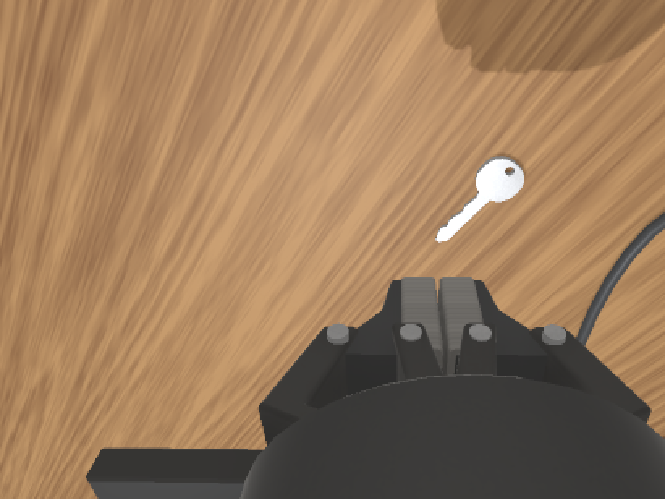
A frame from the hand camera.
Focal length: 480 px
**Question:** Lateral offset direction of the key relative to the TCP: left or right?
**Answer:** right

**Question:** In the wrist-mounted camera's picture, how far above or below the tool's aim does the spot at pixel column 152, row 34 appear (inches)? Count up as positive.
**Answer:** 1.9

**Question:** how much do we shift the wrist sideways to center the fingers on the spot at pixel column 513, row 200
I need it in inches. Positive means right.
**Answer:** 1.7

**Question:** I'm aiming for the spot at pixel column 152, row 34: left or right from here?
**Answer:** left

